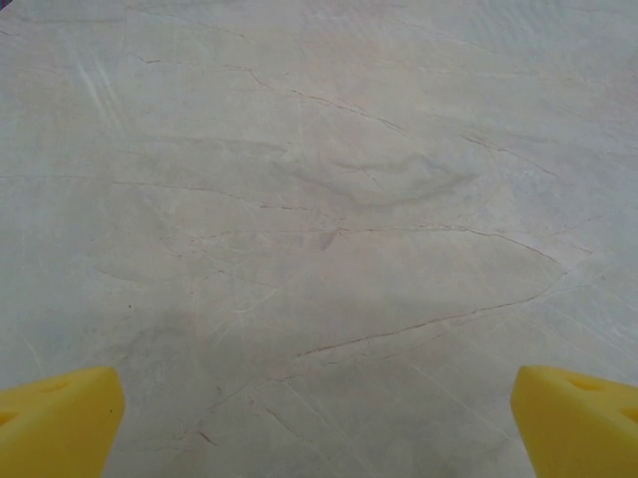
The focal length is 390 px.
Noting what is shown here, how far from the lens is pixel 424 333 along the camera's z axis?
149mm

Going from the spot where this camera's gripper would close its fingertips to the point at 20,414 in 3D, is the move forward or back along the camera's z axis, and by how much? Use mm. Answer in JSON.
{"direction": "back", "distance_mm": 26}

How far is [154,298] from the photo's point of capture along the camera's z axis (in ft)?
0.509

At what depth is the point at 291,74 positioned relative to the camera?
9.69 inches

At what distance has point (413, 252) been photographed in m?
0.170

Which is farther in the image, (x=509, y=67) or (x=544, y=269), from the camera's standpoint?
(x=509, y=67)

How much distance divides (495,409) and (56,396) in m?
0.130

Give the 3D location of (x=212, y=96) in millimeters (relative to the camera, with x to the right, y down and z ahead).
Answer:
(-60, -86, 232)

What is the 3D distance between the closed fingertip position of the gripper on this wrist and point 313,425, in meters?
0.045

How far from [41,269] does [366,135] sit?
167 millimetres

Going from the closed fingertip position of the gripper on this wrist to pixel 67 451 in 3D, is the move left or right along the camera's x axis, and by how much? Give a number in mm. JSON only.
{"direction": "left", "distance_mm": 48}

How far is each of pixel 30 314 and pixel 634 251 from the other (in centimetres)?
25.5

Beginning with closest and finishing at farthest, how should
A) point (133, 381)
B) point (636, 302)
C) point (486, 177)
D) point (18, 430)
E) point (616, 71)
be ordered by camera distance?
point (18, 430) < point (133, 381) < point (636, 302) < point (486, 177) < point (616, 71)

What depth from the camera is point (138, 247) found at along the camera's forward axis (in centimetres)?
16.9

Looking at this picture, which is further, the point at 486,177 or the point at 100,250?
the point at 486,177

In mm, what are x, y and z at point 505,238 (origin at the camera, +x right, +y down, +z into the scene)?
(87, -1, 175)

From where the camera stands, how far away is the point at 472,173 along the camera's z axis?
199 millimetres

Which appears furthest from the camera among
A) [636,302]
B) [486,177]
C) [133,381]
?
[486,177]

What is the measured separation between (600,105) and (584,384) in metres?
0.225

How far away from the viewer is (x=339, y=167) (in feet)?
0.652

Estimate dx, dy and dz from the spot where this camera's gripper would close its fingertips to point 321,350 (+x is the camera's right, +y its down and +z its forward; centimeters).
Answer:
(0.2, 0.5, 5.2)

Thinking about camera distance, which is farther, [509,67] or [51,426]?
[509,67]

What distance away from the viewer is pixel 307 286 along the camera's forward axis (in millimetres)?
160

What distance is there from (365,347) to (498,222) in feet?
0.293

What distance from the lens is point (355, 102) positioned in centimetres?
23.1

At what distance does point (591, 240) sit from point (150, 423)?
0.196 metres

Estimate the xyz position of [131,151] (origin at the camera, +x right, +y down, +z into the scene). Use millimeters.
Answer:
(-95, -46, 203)
